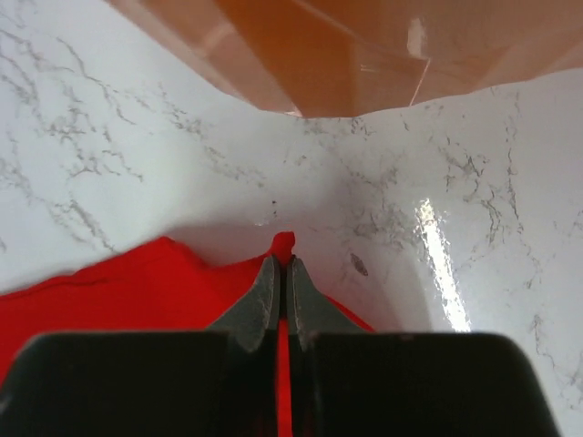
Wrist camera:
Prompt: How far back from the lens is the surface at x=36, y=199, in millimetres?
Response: Close to 236 millimetres.

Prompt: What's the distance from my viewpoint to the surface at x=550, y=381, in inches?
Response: 7.1 inches or so.

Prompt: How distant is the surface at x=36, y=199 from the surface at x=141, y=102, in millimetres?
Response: That's roughly 104 millimetres.

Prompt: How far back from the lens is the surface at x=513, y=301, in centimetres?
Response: Depth: 17.7 centimetres.

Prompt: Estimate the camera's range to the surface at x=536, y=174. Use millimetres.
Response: I'd say 165 millimetres.

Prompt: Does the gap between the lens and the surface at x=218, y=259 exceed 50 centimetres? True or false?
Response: False

